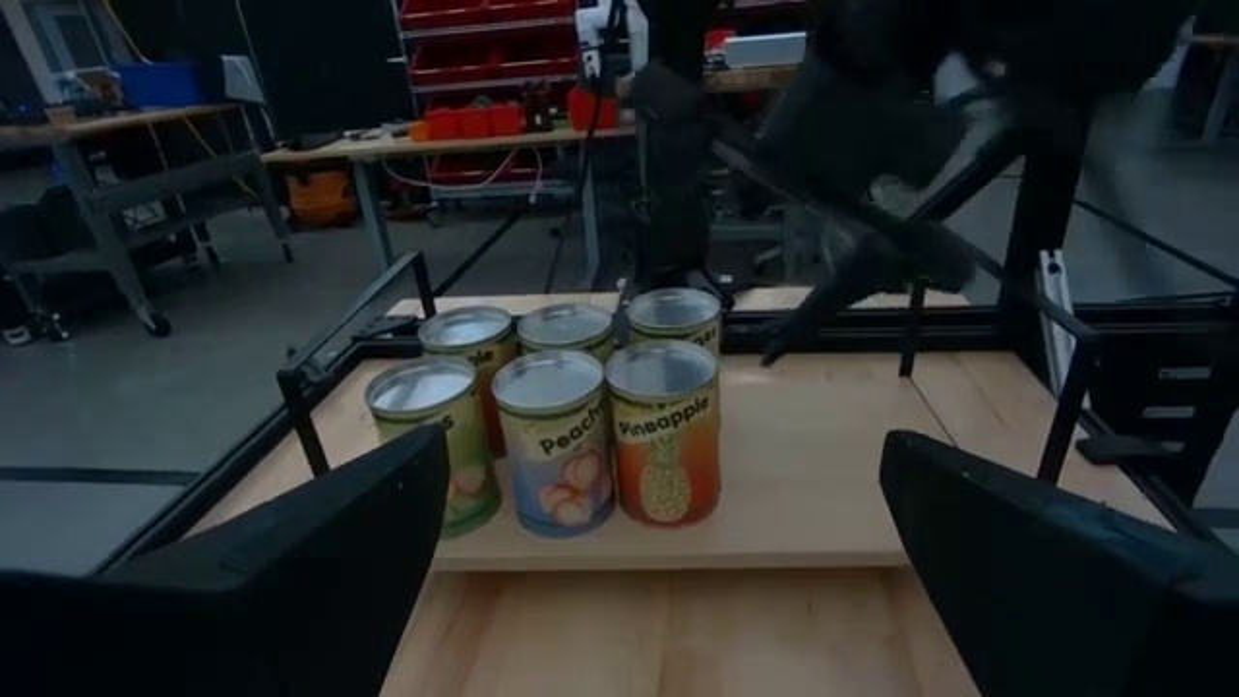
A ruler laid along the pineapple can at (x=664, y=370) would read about 4.5 inches.
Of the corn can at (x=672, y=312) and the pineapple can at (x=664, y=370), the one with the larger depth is the corn can.
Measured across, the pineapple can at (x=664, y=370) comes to 2.4 inches.
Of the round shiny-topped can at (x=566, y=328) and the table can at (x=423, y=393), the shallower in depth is the table can.
